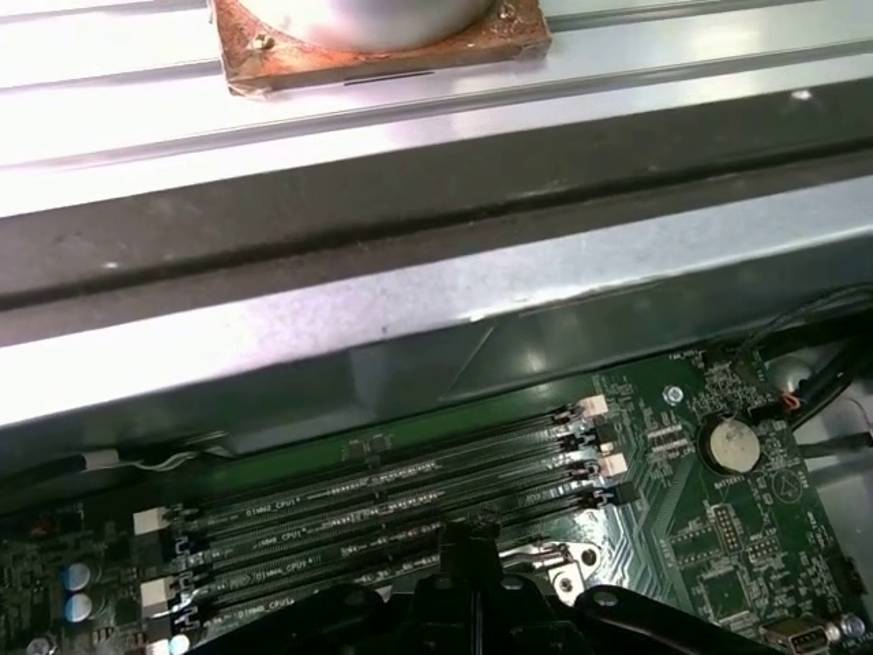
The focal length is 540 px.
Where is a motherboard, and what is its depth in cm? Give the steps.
Position in the image: (649, 476)
Opposite edges: (66, 502), (820, 502)
Size in the image = 820 - 66 = 754 px
Real size ≈ 27.2 cm
Distance from the camera = focal length · real size / size in the image = 540 · 27.2 / 754 = 19.5 cm
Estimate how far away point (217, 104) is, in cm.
24.6
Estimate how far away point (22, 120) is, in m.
0.233
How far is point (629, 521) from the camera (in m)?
0.197
